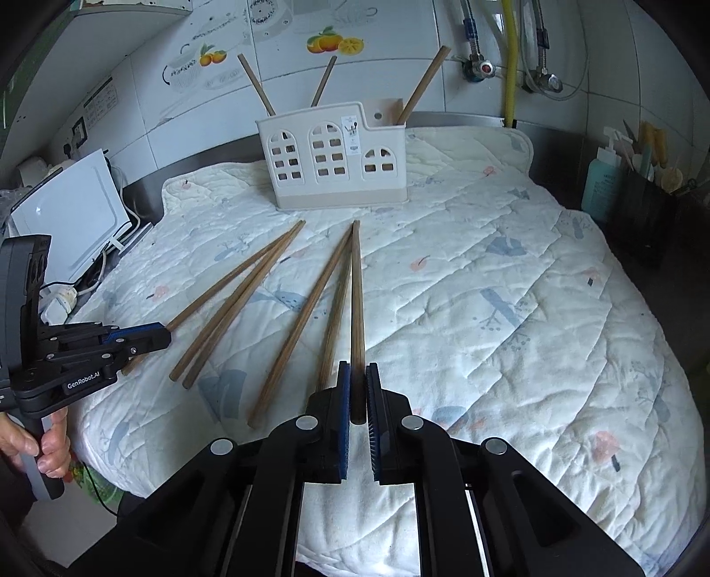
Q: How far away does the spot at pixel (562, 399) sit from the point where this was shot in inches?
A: approx. 4.9 inches
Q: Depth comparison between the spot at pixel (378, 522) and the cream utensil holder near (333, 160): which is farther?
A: the cream utensil holder near (333, 160)
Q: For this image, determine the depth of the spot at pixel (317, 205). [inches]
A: approx. 14.3 inches
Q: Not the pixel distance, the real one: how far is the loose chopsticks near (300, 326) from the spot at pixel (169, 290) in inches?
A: approx. 7.6 inches
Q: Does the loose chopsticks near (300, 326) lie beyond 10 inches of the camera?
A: no
